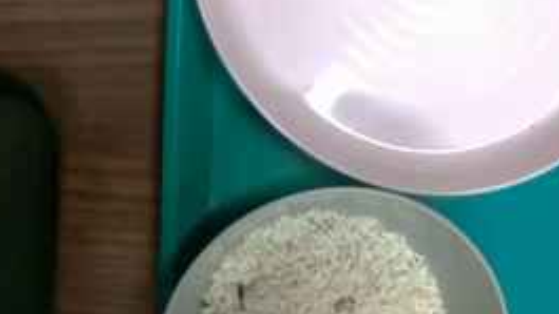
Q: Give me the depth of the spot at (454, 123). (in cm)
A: approx. 26.3 cm
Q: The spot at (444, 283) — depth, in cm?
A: approx. 25.8 cm
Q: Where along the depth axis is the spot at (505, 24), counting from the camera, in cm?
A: approx. 26.3 cm
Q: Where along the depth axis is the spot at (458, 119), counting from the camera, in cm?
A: approx. 26.3 cm
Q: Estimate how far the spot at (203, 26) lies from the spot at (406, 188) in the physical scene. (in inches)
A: approx. 3.7 in
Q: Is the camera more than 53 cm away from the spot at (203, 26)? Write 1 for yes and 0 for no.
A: 0
